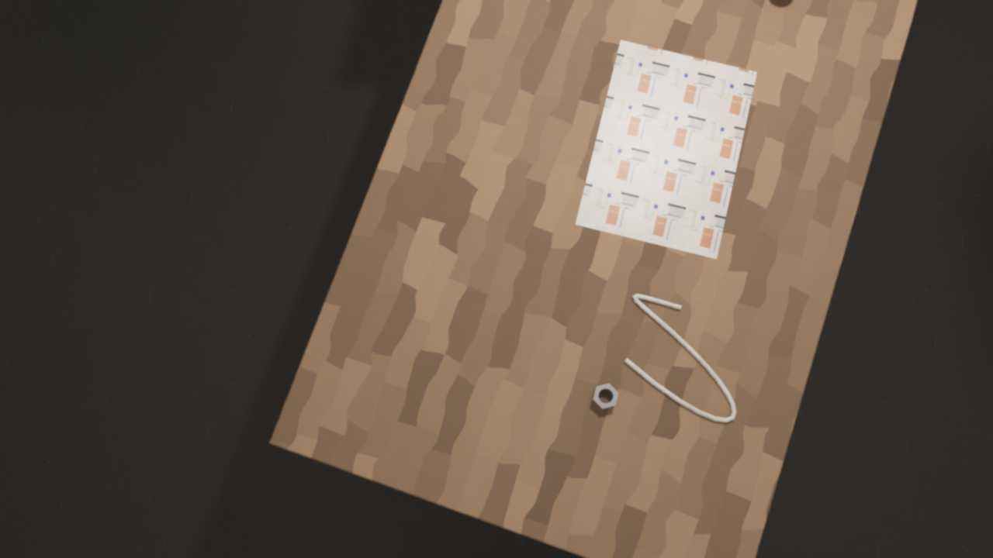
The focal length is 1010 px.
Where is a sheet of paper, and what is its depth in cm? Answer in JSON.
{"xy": [667, 149], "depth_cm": 149.2}
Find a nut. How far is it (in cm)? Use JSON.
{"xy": [596, 396], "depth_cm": 140.3}
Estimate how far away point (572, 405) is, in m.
1.42
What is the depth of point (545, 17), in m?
1.53
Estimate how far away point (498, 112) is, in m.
1.50
